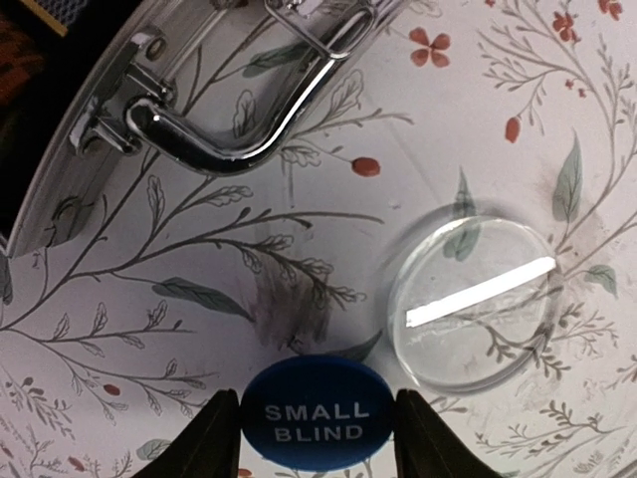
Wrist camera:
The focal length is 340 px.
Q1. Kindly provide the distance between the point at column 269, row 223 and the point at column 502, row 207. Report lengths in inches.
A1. ~2.9 inches

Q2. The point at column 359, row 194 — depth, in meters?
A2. ~0.096 meters

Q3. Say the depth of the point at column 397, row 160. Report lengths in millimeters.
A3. ~94 millimeters

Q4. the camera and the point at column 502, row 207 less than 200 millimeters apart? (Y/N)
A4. Y

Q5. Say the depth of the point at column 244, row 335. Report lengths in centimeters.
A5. ~10.5 centimeters

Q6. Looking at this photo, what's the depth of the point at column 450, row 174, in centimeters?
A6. ~9.5 centimeters

